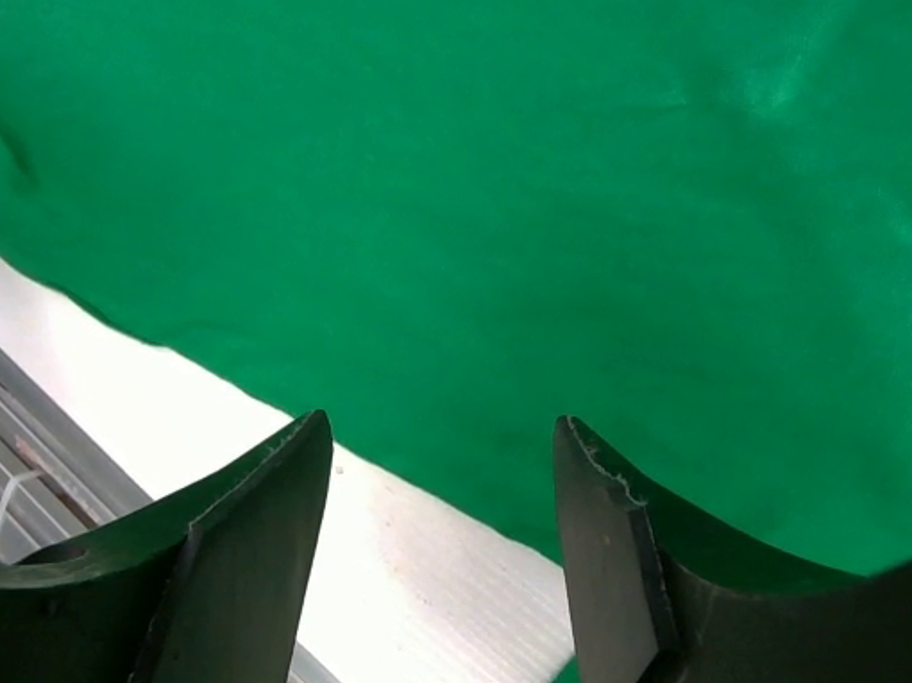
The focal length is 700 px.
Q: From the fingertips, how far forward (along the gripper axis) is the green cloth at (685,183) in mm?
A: About 79 mm
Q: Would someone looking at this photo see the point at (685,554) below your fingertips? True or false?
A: True
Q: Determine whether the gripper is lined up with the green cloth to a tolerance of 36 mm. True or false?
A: False
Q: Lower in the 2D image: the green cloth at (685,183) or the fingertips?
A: The fingertips
